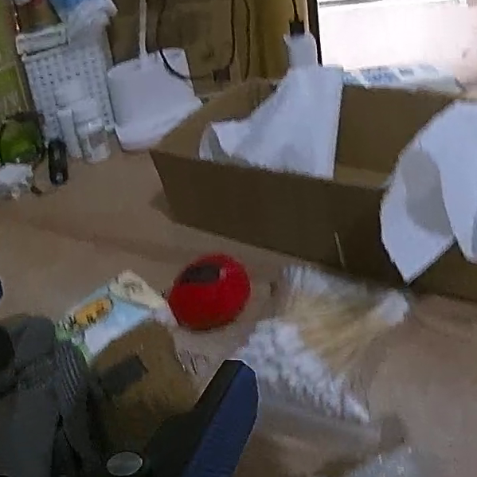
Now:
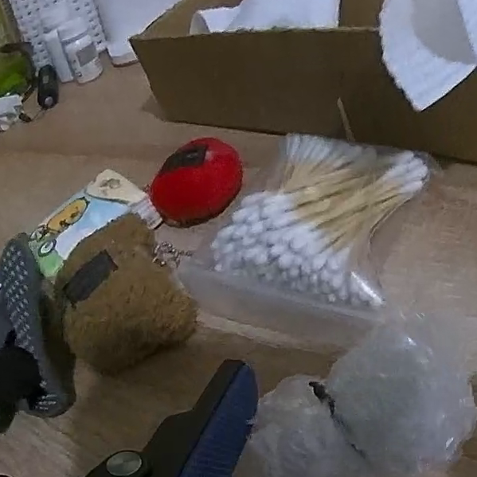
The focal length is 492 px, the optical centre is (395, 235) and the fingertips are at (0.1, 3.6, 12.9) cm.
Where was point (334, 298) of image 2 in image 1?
[331, 413]
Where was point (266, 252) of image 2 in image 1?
[277, 372]
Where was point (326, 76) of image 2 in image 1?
[326, 215]
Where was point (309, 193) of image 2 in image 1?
[312, 324]
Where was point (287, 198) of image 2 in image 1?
[295, 328]
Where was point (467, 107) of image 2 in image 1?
[443, 261]
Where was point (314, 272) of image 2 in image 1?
[317, 393]
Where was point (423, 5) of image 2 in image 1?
[414, 194]
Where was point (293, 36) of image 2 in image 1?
[301, 182]
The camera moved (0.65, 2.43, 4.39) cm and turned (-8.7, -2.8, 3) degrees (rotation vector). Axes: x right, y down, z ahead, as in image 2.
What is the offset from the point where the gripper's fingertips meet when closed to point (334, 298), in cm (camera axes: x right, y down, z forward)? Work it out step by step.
In image 1: (331, 413)
Lens distortion: too large to triangulate
Depth ≈ 15.7 cm
Right of the camera = (x - centre x) · depth / focal length = (334 - 395) · 15.7 / 492 = -1.9 cm
Down from the camera = (y - centre y) · depth / focal length = (298 - 235) · 15.7 / 492 = 2.0 cm
Offset = (right, down, depth) - fingertips = (-1.9, 2.0, 15.7) - (0.1, 3.6, 12.9) = (-2.0, -1.6, 2.8) cm
If I closed now, would that point be between the fingertips? no
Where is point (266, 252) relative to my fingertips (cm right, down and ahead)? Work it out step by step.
In image 1: (277, 372)
Lens distortion: too large to triangulate
Depth ≈ 16.8 cm
Right of the camera = (x - centre x) · depth / focal length = (266 - 395) · 16.8 / 492 = -4.4 cm
Down from the camera = (y - centre y) · depth / focal length = (252 - 235) · 16.8 / 492 = 0.6 cm
Offset = (right, down, depth) - fingertips = (-4.4, 0.6, 16.8) - (0.1, 3.6, 12.9) = (-4.5, -3.0, 3.9) cm
If I closed now, would that point be between the fingertips? no
